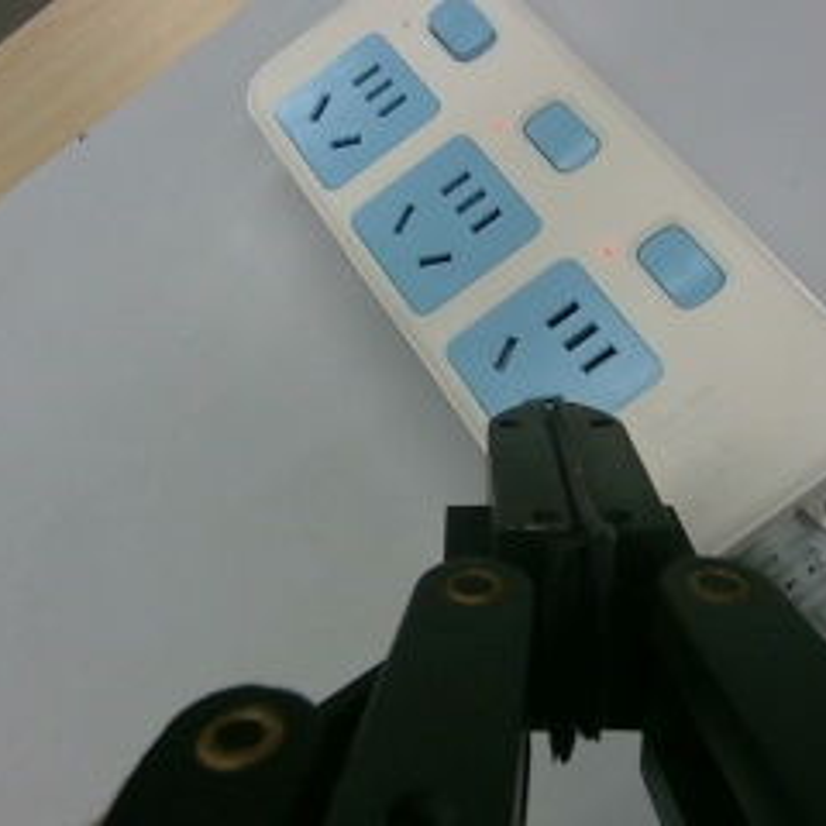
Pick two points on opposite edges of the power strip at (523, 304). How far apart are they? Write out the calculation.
True span ≈ 7.1 cm
Opposite edges: (442, 386), (673, 155)
Span in the image = sqrt((673 - 442)^2 + (386 - 155)^2) = 327 px
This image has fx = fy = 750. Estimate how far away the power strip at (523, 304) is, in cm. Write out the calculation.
Distance from the camera = focal length * true span / span in the image = 750 * 7.1 / 327 = 16.3 cm
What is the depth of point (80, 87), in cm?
28.6
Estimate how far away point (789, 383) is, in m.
0.141
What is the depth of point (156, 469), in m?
0.205
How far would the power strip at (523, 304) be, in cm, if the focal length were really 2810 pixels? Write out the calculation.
Distance from the camera = focal length * true span / span in the image = 2810 * 7.1 / 327 = 61.0 cm
